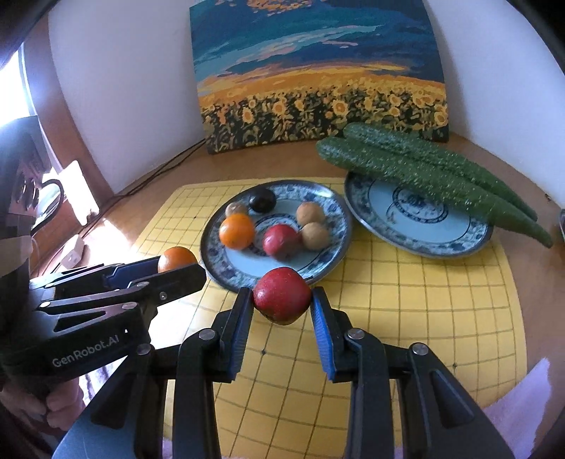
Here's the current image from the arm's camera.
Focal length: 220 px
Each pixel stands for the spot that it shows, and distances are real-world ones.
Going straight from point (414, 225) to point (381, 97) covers 266 millimetres.
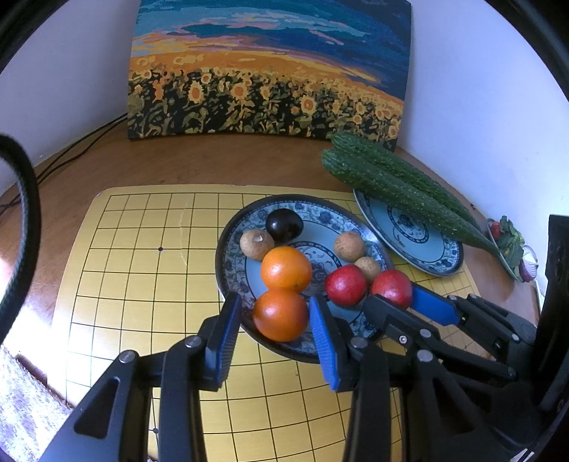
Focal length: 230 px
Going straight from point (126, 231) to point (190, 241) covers 62 millimetres.
